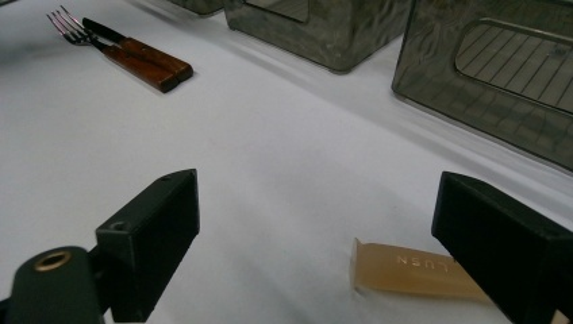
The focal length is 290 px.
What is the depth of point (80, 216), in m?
0.160
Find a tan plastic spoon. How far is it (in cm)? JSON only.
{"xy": [406, 269], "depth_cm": 11.5}
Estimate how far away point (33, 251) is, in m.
0.148
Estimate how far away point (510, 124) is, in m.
0.163
